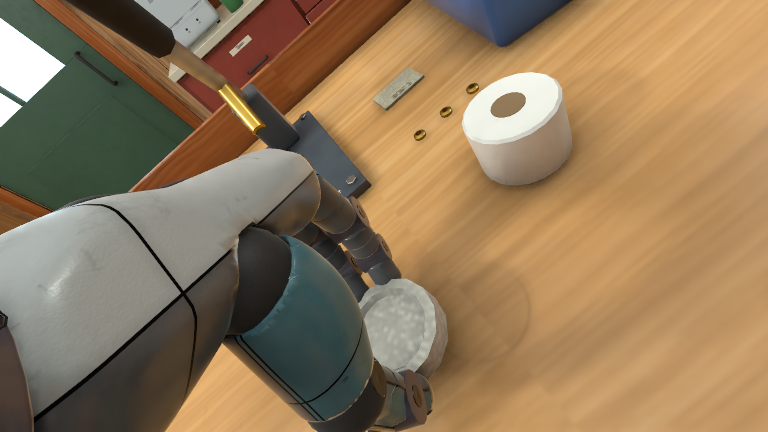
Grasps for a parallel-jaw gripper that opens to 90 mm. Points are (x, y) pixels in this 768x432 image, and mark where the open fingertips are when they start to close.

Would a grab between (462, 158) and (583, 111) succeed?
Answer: Yes

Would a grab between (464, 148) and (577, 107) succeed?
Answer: Yes

